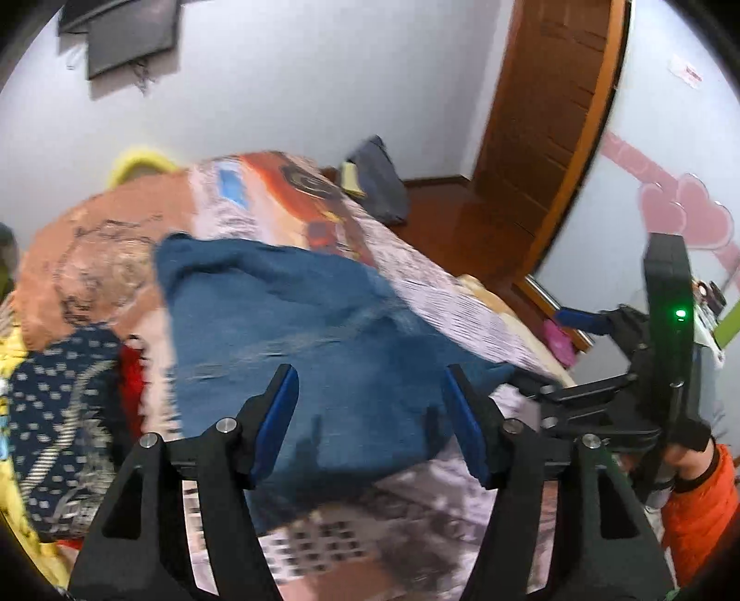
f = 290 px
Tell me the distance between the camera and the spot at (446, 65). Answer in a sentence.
The distance from the camera to the spot at (446, 65) is 125.2 cm.
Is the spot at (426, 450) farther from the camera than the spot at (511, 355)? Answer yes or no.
no
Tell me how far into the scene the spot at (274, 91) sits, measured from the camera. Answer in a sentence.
Relative to the camera, the spot at (274, 91) sits at a depth of 97.4 cm.
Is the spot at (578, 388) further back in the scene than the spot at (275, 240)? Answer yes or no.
no
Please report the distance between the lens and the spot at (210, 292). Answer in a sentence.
The estimated depth of the spot at (210, 292) from the camera is 23.4 cm.
